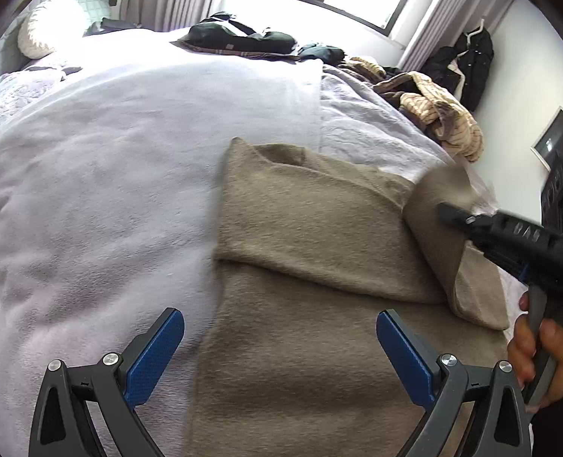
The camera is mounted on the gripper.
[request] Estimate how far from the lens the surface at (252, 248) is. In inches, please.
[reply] 6.3 inches from the camera.
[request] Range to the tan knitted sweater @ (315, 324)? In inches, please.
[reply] Around 5.7 inches.
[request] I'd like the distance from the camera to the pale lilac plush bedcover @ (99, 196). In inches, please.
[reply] It's about 5.8 inches away.
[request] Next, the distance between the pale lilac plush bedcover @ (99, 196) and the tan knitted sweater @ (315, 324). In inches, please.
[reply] I'd say 7.7 inches.
